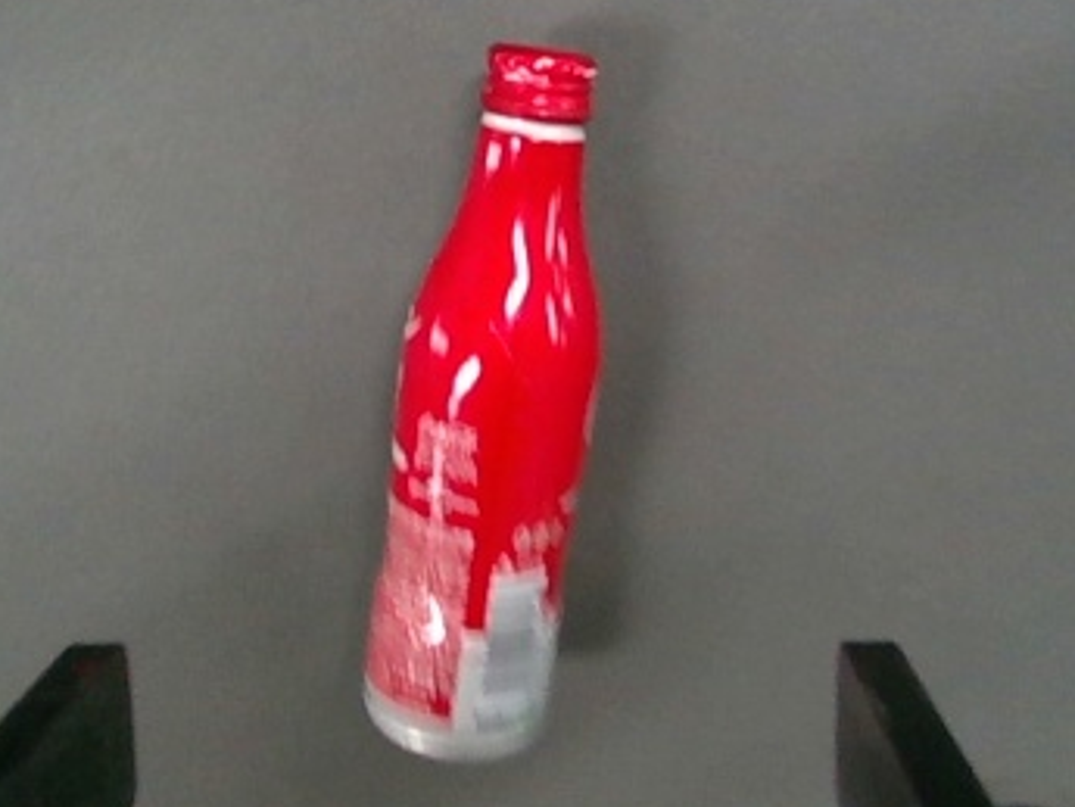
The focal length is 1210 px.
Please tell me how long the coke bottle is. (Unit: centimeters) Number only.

18.3

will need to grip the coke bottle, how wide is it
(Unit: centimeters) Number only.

4.9

